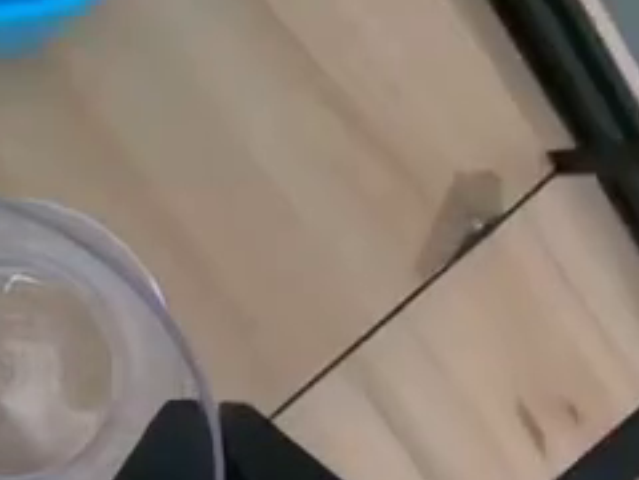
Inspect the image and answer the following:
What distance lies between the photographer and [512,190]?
38.1 centimetres

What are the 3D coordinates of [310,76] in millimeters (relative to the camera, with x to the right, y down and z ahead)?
(-5, -62, 341)

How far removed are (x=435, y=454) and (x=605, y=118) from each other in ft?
0.510

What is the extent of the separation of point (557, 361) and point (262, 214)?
0.151 meters

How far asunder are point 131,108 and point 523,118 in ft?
0.535

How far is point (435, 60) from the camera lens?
362 mm

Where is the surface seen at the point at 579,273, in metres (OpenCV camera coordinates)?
(0.108, 0.015, 0.399)

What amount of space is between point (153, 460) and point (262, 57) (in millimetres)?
263

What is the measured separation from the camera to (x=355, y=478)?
0.364 m

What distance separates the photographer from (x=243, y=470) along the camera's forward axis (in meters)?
0.085

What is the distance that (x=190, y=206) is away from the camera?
32.5cm

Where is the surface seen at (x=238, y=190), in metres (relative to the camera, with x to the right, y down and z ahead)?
(-0.032, -0.019, 0.332)

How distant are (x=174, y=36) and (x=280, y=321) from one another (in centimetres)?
11.6

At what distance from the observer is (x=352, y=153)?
0.351 m

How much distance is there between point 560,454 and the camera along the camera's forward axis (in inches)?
15.94

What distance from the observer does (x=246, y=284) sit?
33.7 centimetres

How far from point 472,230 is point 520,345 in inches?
2.18

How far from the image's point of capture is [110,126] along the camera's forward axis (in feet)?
1.019
